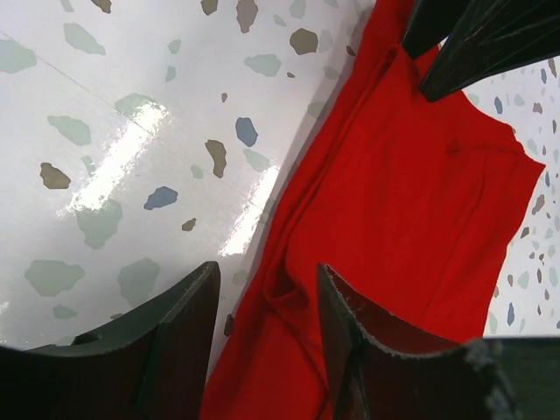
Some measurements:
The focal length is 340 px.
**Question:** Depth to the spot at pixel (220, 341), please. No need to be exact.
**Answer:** 17 centimeters

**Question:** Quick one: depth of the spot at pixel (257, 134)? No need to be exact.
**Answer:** 19 centimeters

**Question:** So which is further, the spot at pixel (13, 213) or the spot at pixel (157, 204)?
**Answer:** the spot at pixel (157, 204)

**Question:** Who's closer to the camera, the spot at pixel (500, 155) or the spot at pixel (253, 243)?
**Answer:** the spot at pixel (253, 243)

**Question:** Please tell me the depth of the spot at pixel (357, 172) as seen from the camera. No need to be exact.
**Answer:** 19 centimeters

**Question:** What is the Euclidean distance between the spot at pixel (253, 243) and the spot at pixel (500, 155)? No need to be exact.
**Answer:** 23 centimeters

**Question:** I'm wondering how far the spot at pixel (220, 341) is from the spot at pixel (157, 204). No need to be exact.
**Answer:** 7 centimeters

